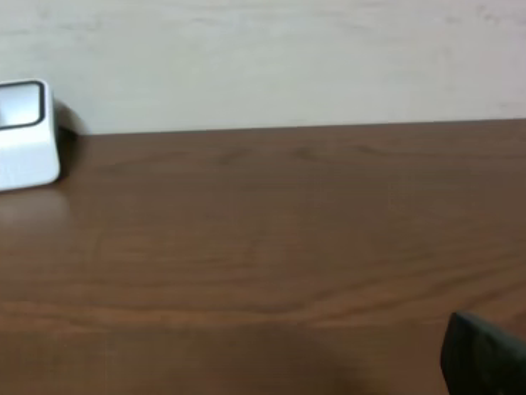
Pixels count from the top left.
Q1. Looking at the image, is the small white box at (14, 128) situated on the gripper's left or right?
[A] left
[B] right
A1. [A] left

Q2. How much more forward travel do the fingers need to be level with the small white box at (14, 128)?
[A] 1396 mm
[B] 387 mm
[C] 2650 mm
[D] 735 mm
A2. [B] 387 mm

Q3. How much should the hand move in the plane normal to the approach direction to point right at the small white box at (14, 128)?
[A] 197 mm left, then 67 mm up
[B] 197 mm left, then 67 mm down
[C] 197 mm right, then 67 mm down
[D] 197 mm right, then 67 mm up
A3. [B] 197 mm left, then 67 mm down

